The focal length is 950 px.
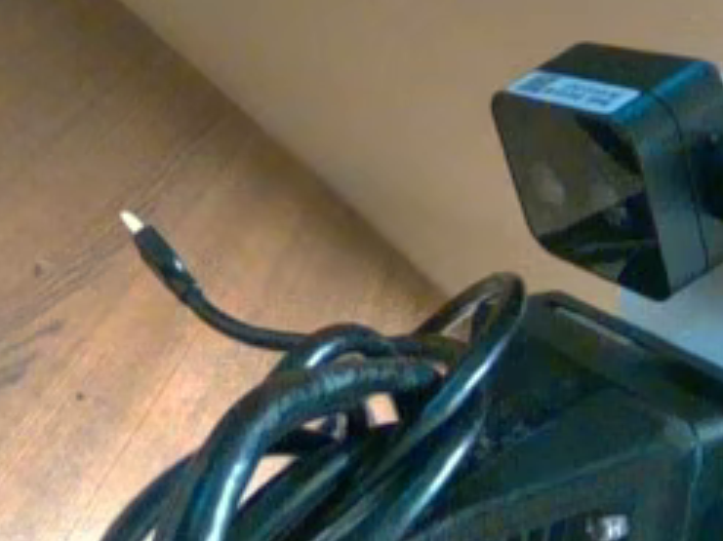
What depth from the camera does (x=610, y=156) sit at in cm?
18.9

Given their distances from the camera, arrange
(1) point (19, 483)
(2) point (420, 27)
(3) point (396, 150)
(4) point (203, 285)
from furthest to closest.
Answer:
(3) point (396, 150), (2) point (420, 27), (4) point (203, 285), (1) point (19, 483)

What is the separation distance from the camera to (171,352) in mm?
617

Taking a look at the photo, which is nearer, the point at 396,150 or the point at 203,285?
the point at 203,285

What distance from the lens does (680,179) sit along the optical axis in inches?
7.36

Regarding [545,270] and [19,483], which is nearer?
[19,483]

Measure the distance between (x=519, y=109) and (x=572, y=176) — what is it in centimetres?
1.7

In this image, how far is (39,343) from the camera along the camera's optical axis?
1.773 feet

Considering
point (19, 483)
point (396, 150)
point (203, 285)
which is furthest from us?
point (396, 150)

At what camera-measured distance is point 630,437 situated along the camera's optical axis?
19.1cm

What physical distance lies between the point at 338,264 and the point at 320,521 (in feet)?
2.20

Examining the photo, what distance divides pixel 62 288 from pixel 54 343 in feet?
0.15

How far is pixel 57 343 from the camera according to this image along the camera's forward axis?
0.55m

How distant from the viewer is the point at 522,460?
191 millimetres

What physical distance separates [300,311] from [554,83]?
55.9 centimetres

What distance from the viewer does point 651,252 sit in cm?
19.5

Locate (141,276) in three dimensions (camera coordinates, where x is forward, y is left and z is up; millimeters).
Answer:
(641, 151, -4)

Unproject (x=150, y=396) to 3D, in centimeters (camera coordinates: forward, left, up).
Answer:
(58.0, 13.2, -7.9)

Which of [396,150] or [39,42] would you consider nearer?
[39,42]

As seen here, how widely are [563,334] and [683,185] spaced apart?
51 millimetres

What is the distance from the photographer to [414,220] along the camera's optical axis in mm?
906

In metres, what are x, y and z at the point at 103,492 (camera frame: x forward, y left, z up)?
(0.510, 0.143, -0.124)

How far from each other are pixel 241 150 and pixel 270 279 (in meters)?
0.15
